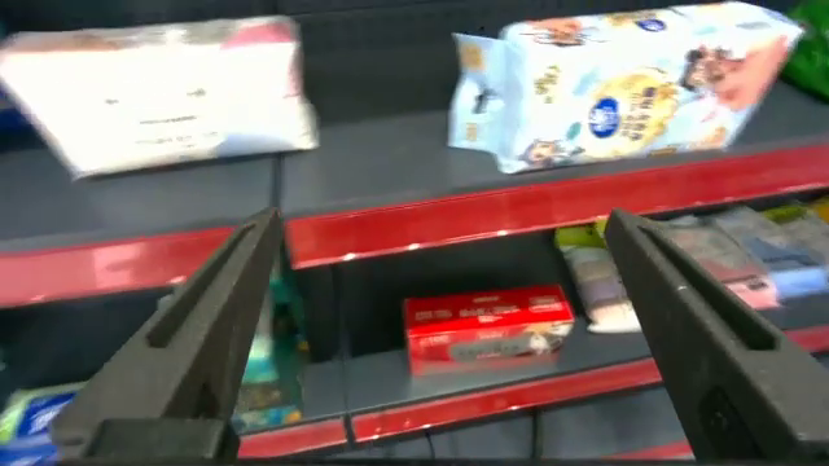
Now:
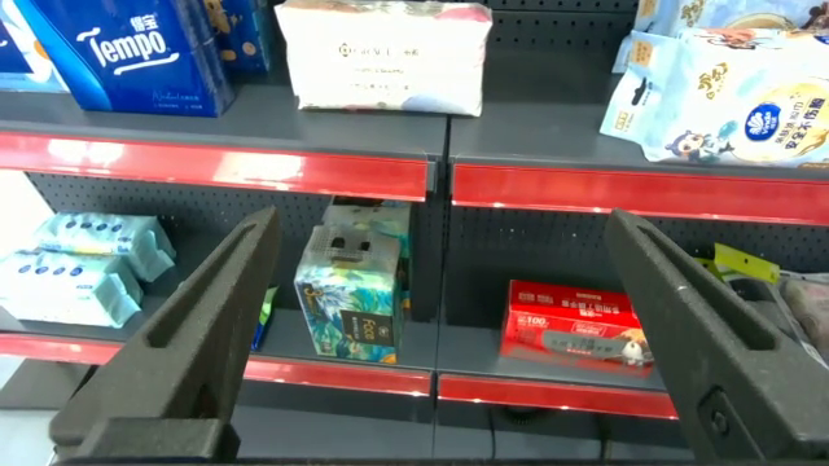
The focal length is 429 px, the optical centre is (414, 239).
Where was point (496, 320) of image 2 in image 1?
[400, 341]
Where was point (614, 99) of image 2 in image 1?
[457, 109]
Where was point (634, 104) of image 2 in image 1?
[478, 112]
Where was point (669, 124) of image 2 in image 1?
[515, 134]
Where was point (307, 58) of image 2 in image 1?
[64, 118]
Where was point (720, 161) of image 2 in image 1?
[575, 162]
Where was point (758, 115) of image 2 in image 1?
[598, 112]
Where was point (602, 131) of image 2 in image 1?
[452, 144]
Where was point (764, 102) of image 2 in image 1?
[602, 98]
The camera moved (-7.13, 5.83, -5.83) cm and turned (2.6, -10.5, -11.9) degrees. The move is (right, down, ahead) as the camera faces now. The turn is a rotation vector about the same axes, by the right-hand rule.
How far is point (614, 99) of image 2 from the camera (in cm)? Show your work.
In image 1: (457, 109)
Lens distortion: small
Without the rotation = (457, 109) rotated by (-2.6, 10.5, 11.9) degrees = (562, 145)
Shift in x = 562 - 614 = -52 px
Pixels from centre = 562 - 414 = 148 px
Depth = (focal length · move right - pixels from centre · move ahead) / shift = (429 · (-7.13) - 148 · (-5.83)) / (-52) = (-3058.77 - (-862.84)) / (-52) = -2195.93 / (-52) = 42.2 cm
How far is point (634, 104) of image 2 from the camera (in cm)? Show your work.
In image 1: (478, 112)
Lens distortion: small
Without the rotation = (478, 112) rotated by (-2.6, 10.5, 11.9) degrees = (584, 152)
Shift in x = 584 - 634 = -50 px
Pixels from centre = 584 - 414 = 170 px
Depth = (focal length · move right - pixels from centre · move ahead) / shift = (429 · (-7.13) - 170 · (-5.83)) / (-50) = (-3058.77 - (-991.1)) / (-50) = -2067.67 / (-50) = 41.4 cm
